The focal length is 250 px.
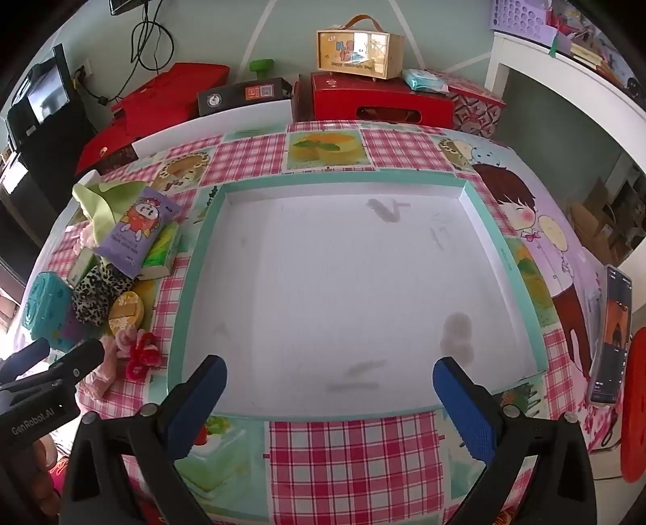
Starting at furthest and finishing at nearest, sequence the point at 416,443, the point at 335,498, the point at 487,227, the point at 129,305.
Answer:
the point at 487,227 > the point at 129,305 > the point at 416,443 > the point at 335,498

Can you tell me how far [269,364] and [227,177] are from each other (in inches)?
10.35

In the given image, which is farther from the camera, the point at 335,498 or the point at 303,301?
the point at 303,301

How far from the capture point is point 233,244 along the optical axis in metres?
0.235

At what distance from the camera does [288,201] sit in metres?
0.263

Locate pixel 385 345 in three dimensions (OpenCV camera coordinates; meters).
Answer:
(0.044, 0.046, 0.181)

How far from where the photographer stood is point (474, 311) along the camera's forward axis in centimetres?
19.1

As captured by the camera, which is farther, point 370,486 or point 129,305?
point 129,305

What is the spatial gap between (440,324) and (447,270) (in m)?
0.056

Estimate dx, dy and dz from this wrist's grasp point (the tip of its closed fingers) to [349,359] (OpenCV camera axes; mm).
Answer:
(15, 19, 47)

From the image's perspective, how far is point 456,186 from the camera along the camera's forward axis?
0.839 ft

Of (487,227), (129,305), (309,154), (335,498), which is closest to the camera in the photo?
(335,498)

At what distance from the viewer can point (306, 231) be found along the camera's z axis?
0.788ft

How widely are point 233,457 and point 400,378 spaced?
0.138 metres

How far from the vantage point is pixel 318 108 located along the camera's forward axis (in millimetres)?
424

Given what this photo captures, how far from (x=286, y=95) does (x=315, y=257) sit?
40.3cm

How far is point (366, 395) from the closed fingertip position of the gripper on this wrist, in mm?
60

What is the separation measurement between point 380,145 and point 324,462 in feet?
1.299

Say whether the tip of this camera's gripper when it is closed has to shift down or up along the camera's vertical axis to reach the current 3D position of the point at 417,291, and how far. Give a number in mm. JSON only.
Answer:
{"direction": "up", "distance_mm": 31}

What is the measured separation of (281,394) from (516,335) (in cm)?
20.9

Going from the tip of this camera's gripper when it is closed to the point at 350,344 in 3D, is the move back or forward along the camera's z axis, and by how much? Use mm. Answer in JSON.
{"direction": "forward", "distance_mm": 53}

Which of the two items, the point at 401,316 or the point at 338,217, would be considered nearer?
the point at 401,316

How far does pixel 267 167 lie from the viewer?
12.05 inches

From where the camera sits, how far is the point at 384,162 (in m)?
0.306

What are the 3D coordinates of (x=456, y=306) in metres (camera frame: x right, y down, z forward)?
(0.111, 0.019, 0.194)

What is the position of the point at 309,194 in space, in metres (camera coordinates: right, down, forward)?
(-0.020, -0.101, 0.265)

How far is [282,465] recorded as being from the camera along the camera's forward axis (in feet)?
0.451
